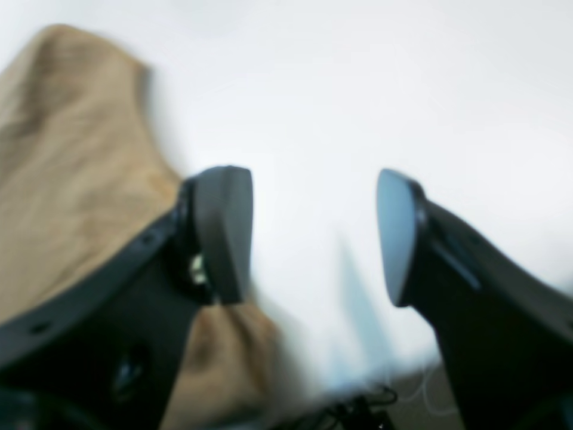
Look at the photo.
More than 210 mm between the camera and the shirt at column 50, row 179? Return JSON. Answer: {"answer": true}
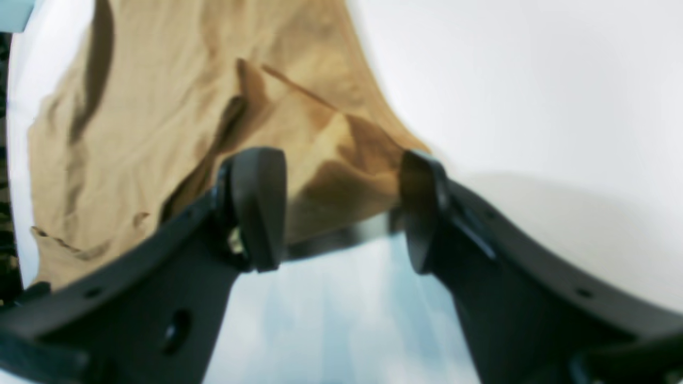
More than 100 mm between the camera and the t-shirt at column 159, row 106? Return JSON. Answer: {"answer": true}
